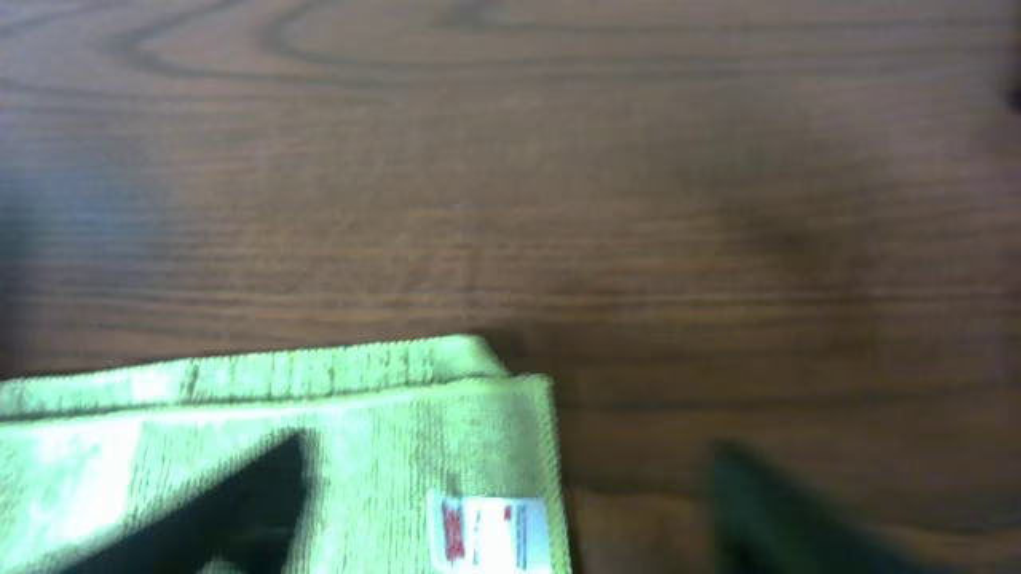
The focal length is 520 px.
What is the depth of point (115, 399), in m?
0.196
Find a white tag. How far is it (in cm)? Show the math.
Pixel: (496, 534)
Endpoints: (431, 534), (546, 534)
Span in the image = 546 - 431 = 115 px
Actual span: about 3.6 cm
Depth = focal length * actual span / span in the image = 520 * 3.6 / 115 = 16.3 cm
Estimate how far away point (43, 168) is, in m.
0.260
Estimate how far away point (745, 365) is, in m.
0.173
